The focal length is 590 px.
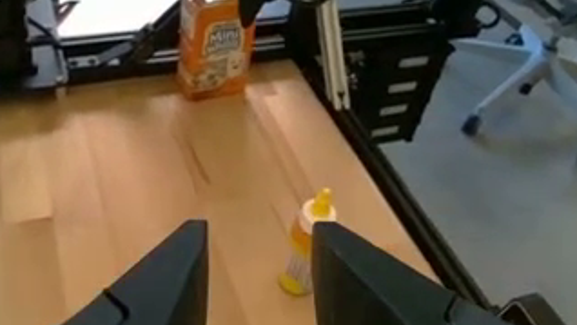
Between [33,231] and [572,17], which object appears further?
[572,17]

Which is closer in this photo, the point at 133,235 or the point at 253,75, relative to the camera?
the point at 133,235

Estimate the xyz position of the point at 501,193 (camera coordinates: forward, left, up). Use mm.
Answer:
(1901, -637, -92)

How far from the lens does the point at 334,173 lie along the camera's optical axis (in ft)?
2.110

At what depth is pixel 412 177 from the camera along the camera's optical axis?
187.8cm

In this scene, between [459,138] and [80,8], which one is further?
[459,138]

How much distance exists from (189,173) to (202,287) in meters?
0.520

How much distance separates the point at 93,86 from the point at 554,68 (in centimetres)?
188.8

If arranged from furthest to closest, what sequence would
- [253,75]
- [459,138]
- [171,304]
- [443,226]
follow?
1. [459,138]
2. [443,226]
3. [253,75]
4. [171,304]

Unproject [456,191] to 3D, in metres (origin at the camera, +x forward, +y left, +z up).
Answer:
(1.869, -0.496, -0.086)

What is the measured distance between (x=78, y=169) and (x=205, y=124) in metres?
0.154

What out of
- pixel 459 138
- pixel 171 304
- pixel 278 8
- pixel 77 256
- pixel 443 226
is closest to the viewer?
pixel 171 304

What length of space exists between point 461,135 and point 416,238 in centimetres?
154.5

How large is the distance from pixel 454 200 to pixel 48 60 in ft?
4.723

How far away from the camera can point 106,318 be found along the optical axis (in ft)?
0.217

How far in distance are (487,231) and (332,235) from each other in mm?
1773

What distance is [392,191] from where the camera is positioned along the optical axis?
0.634m

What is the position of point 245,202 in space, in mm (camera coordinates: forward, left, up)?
(589, 45, -40)

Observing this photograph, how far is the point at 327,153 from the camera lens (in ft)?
2.171

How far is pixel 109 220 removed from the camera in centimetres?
53.8

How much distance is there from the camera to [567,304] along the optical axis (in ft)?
5.409

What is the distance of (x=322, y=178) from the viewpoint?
633 millimetres

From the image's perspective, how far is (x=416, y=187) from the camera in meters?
1.848
